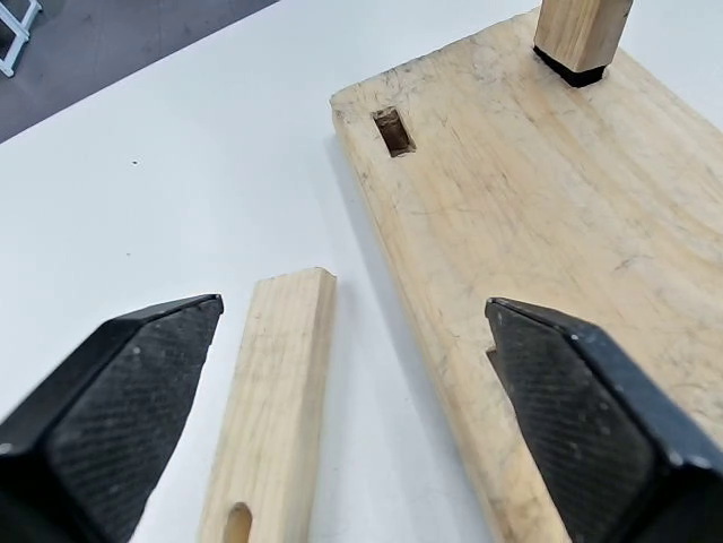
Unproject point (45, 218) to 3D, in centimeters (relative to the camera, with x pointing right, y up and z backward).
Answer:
(-24.9, 5.6, -26.9)

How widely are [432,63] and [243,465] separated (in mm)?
223

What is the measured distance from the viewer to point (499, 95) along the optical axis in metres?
0.176

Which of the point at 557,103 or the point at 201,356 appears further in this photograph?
the point at 557,103

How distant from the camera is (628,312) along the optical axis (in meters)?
0.117

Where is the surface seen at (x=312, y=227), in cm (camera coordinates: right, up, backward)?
(-2.8, 3.6, -19.8)

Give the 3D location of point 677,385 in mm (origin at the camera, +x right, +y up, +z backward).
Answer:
(97, -29, -105)

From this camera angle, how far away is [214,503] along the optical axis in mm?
125

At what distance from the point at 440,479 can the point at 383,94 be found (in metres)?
0.194

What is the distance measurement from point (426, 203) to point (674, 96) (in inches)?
4.80

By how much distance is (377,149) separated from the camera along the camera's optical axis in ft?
0.583

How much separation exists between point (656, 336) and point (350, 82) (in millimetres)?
237

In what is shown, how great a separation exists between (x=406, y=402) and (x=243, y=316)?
3.84 inches

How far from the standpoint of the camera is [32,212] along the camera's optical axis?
0.278 metres

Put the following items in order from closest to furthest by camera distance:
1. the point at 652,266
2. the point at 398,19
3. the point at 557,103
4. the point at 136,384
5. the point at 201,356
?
the point at 136,384
the point at 201,356
the point at 652,266
the point at 557,103
the point at 398,19

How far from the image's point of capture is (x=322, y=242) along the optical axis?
0.192 meters

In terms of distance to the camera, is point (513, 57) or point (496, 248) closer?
point (496, 248)

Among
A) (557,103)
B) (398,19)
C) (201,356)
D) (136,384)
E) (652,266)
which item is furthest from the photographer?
(398,19)

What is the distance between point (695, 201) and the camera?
0.423 ft

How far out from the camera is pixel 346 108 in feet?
0.645

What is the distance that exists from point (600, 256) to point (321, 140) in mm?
176

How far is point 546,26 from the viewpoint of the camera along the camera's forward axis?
6.68 inches

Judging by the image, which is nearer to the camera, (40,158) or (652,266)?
(652,266)
